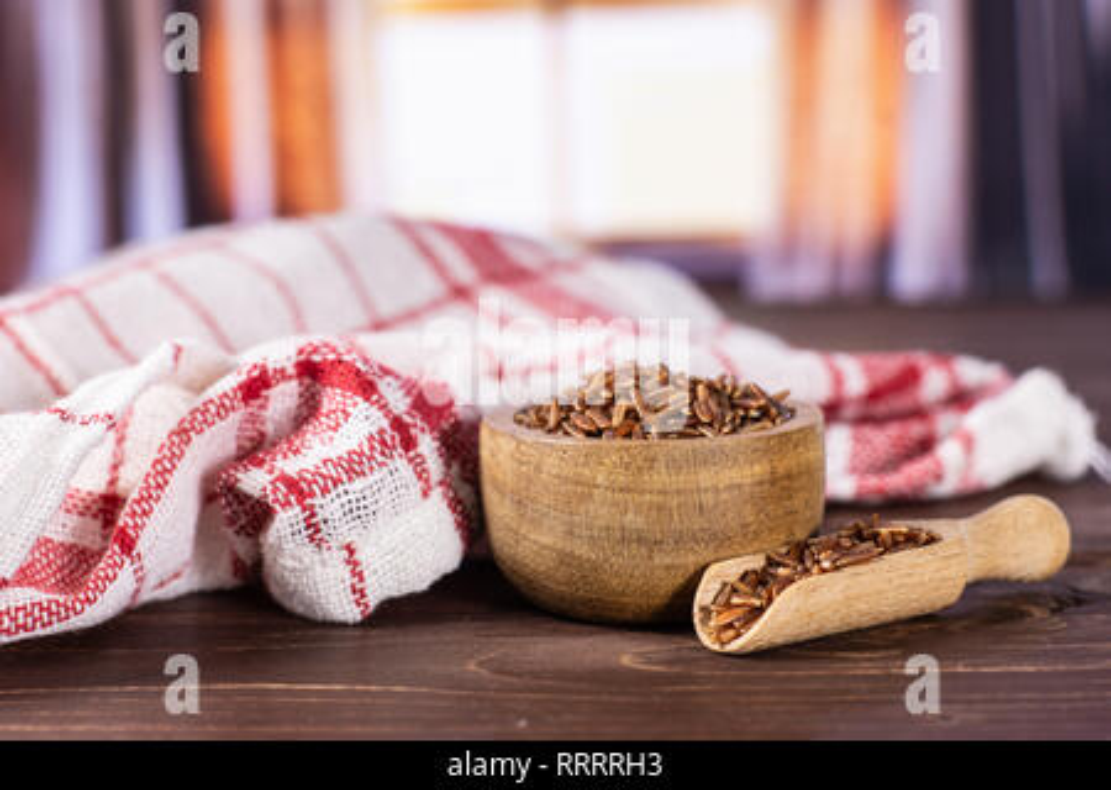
Input: Guess how far the scoop handle is from the lens. Report lengths in centimeters. Digits only.
Output: 45.9
Input: How far into the scene is the wooden scoop, counting from the camera, in centimeters? Digits only.
Output: 43.2
Input: Kindly provide the distance between the bowl rim at (561,440) and the wooden scoop at (902,576). Report lengths in centimeters. Digits only.
Output: 8.7
Input: camera to pixel (927,433) distance pls
Report lengths in centimeters. Digits only.
Output: 56.7
Input: So how far away from us is the bowl rim in this picture, in centimeters? Digits only.
Output: 42.8
Input: Compute the norm of the vector from the wooden bowl at (643,512) to the scoop handle at (1018,541). Report lengths in centimeters. Digits only.
Output: 10.2
Input: How far away from the viewer does the wooden bowl at (643,512) sit, in centimeters? Digits only.
Output: 42.5
